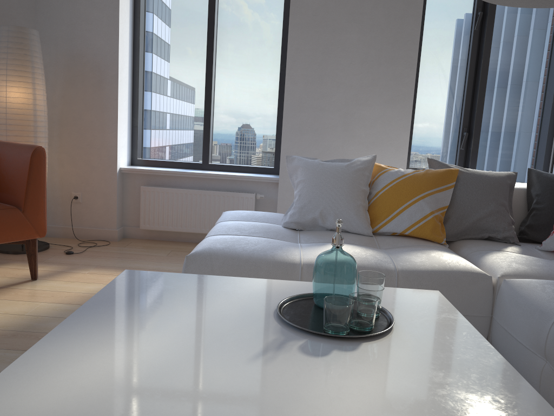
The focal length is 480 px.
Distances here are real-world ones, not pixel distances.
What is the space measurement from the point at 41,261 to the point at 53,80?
146 centimetres

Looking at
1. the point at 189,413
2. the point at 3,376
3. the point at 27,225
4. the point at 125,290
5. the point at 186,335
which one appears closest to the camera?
the point at 189,413

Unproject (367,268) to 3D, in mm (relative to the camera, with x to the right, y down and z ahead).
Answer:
(388, 260, 2065)

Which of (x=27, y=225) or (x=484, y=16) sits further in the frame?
(x=484, y=16)

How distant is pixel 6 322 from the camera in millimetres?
2241

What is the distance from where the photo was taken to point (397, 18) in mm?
3631

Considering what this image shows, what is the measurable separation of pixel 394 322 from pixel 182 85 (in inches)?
134

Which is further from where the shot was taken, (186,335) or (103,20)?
(103,20)

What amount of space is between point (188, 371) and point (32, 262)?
87.6 inches

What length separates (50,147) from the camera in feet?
12.6

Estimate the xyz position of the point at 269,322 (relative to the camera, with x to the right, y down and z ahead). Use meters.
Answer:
(-0.02, 0.31, 1.28)

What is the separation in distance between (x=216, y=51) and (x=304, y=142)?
118cm

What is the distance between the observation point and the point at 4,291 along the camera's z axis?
2.63 m

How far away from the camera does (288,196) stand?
3.85 metres

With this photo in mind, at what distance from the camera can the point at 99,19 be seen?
3679mm

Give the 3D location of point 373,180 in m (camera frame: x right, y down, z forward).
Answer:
(0.56, -0.16, 2.79)

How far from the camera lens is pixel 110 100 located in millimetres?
3770

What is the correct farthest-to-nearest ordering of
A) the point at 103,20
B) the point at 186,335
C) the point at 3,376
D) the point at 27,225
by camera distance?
the point at 103,20 > the point at 27,225 > the point at 186,335 > the point at 3,376

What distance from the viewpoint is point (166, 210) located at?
3.94m

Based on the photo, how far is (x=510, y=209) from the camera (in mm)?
2772

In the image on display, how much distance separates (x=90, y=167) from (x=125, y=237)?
0.65m

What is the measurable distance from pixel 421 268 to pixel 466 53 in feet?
9.04

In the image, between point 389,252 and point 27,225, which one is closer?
point 389,252
